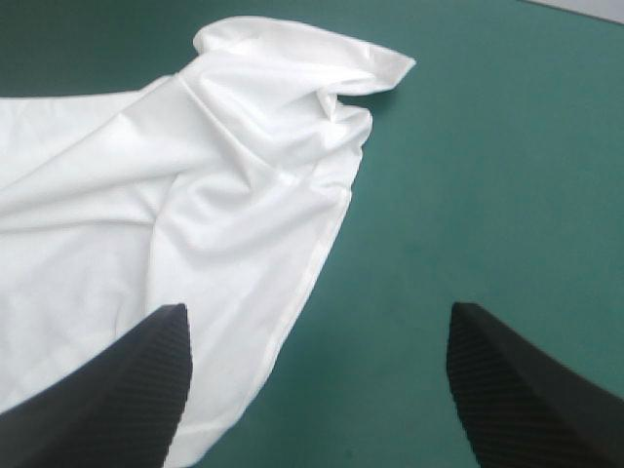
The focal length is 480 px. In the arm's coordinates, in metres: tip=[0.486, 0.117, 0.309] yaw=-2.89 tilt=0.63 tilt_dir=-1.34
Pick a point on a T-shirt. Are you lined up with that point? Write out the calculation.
T-shirt: at (195, 195)
Where the gripper would land if it went straight down: (304, 341)
Gap right in the picture ≈ -0.079 m
Gap up in the picture ≈ 0.097 m
Picture right, in the arm's axes = (cos(yaw), sin(yaw)) = (cos(-2.89), sin(-2.89)) = (-0.969, -0.249)
Picture up, in the arm's axes = (-sin(yaw), cos(yaw)) = (0.249, -0.969)
Move = gap right * picture right + gap up * picture up = -0.079 * (-0.969, -0.249) + 0.097 * (0.249, -0.969) = (0.101, -0.074) m
New position = tip + move = (0.486, 0.117) + (0.101, -0.074) = (0.587, 0.043) m
Distance to move = sqrt(0.101^2 + (-0.074)^2) = 0.125 m
Lined up (within 0.02 m)? 0.125 >= 0.02, so no
